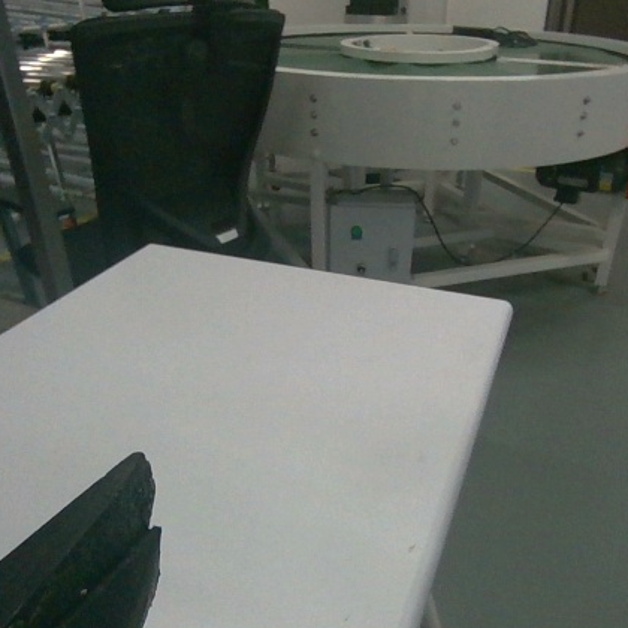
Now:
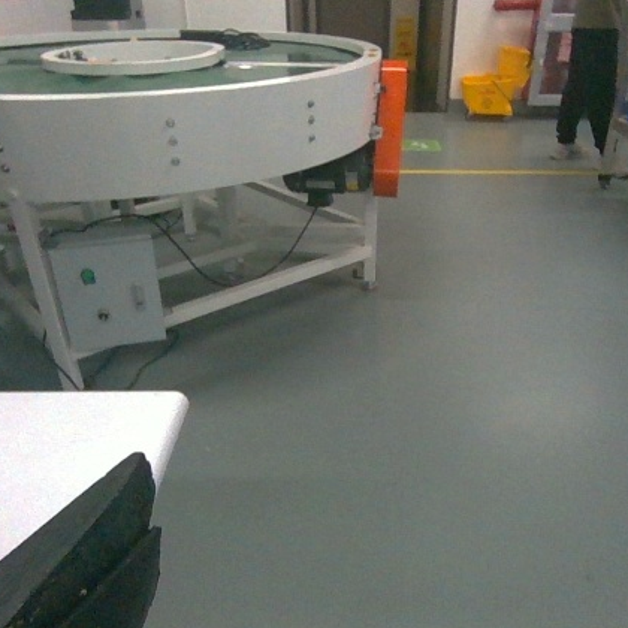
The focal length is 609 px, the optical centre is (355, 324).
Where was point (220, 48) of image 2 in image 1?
[495, 44]
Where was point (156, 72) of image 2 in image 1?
[438, 62]
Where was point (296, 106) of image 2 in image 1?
[572, 102]
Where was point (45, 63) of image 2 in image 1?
[344, 49]
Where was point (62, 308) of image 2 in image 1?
[329, 258]
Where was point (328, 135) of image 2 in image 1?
[596, 132]
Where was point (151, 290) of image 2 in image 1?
[405, 254]
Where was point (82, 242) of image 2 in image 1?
[358, 203]
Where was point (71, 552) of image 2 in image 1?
on the gripper
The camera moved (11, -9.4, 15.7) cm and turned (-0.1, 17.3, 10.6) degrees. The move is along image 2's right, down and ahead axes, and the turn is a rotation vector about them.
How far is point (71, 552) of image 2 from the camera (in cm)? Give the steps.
In image 1: it moves with the camera, so can't triangulate
Depth by eye ~ 7.5 cm
